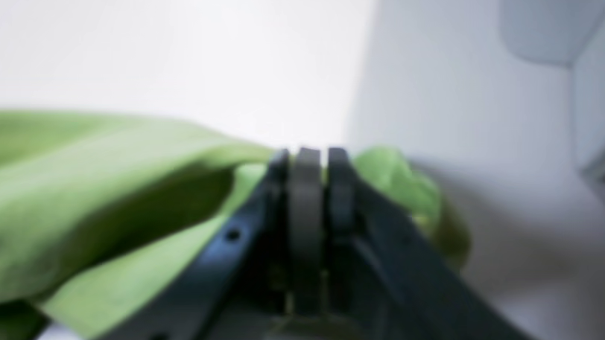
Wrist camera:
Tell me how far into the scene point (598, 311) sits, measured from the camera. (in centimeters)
24.5

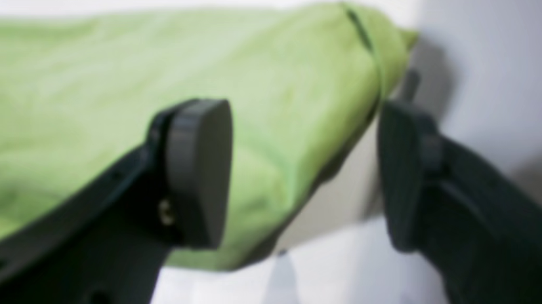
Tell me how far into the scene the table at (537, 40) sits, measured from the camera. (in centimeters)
20.5

